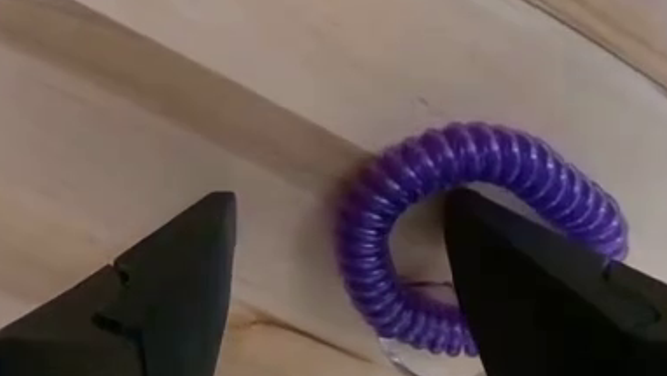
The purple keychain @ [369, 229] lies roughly 18 millimeters from the fingertips.
